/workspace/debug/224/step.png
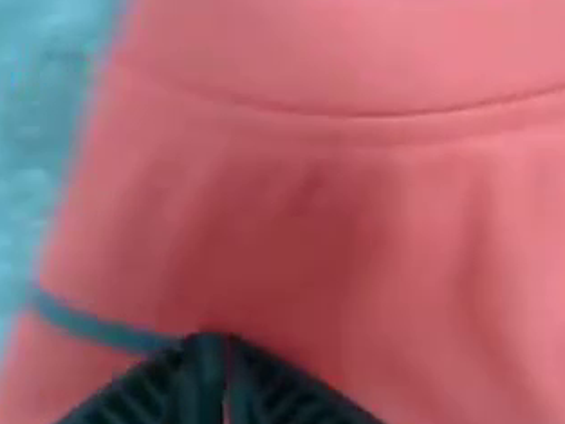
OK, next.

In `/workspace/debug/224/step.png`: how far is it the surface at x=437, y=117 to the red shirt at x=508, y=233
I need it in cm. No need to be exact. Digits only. 2
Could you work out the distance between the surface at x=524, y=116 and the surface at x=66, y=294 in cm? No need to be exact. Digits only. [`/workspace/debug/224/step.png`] 7
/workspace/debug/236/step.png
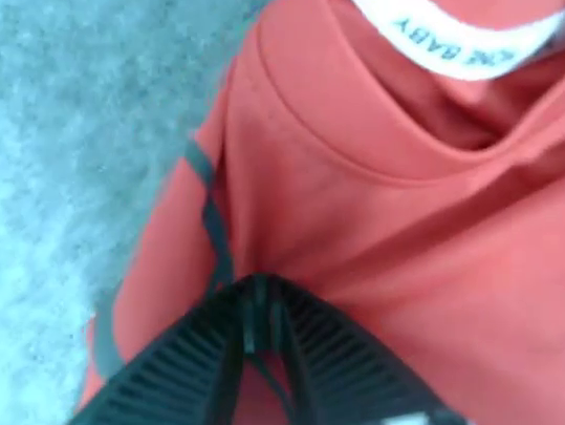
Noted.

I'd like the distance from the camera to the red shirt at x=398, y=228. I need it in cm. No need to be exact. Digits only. 11
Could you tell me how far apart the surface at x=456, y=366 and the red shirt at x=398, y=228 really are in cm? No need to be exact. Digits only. 4
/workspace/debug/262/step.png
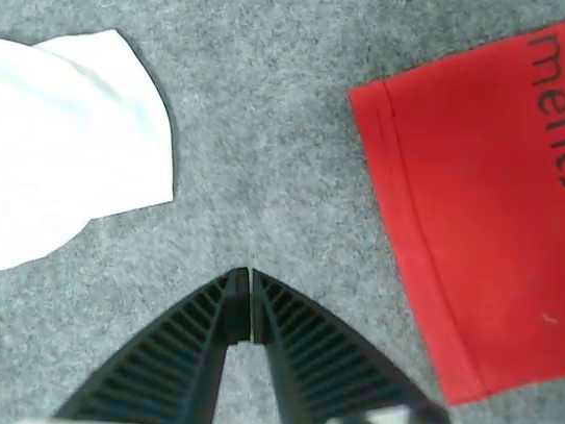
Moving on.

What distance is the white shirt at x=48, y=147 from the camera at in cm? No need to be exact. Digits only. 24
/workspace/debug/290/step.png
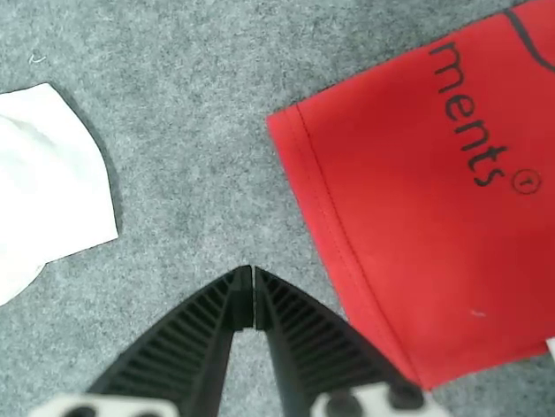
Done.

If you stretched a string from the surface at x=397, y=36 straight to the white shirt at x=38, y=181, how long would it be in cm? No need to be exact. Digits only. 20
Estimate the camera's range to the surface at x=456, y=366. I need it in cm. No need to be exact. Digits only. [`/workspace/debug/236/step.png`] 12
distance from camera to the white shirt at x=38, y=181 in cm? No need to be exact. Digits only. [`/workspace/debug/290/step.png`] 21
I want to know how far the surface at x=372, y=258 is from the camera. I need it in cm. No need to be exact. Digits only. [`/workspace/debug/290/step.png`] 19
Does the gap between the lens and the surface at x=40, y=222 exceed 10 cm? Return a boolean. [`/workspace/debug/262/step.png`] True
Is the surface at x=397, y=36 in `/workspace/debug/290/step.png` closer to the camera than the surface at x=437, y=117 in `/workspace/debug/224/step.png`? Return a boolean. False
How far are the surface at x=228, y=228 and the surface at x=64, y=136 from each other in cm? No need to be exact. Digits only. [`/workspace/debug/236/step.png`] 5
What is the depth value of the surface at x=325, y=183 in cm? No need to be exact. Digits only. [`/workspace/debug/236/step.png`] 11
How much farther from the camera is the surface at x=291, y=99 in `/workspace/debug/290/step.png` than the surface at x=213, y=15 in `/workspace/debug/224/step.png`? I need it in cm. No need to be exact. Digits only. 8
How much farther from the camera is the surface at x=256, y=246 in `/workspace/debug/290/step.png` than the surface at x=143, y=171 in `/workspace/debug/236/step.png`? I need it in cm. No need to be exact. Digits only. 9
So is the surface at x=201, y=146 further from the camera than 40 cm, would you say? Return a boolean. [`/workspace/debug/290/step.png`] False
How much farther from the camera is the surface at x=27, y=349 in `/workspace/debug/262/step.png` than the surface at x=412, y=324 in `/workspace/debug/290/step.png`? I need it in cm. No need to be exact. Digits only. 8
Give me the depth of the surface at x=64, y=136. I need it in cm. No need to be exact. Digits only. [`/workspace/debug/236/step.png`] 12
